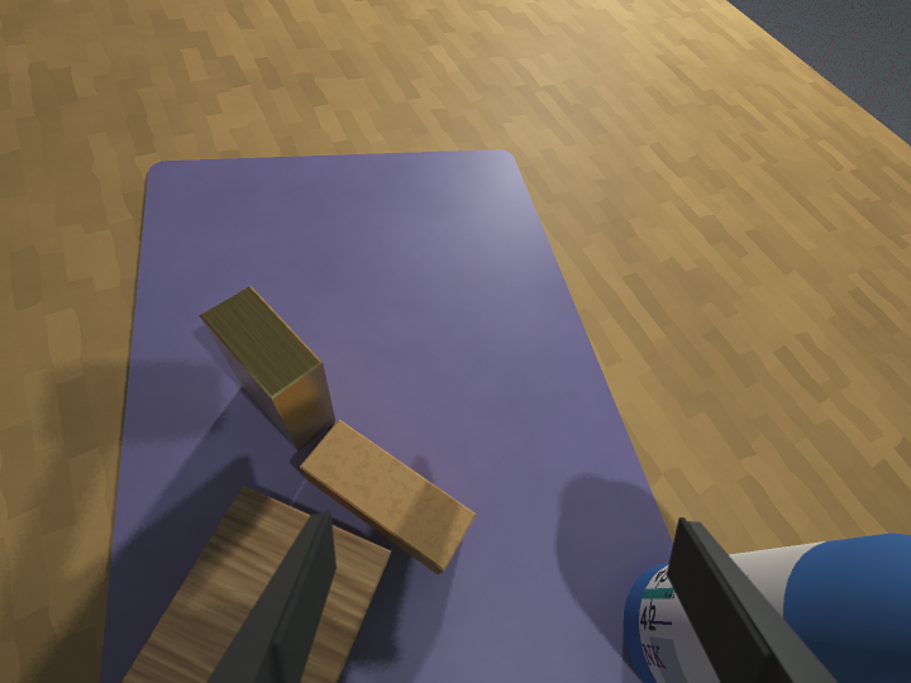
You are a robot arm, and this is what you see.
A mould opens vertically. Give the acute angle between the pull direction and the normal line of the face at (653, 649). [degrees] 90°.
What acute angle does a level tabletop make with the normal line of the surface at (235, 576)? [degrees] 90°.
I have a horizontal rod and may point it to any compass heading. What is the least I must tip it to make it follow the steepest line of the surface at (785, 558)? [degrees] 90°.
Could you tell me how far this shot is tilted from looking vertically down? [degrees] 30°.
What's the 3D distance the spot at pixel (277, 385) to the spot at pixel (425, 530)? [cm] 8.7 cm.
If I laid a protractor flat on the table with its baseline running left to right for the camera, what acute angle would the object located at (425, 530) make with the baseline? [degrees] 32°.
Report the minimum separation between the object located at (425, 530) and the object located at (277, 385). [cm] 0.8 cm.
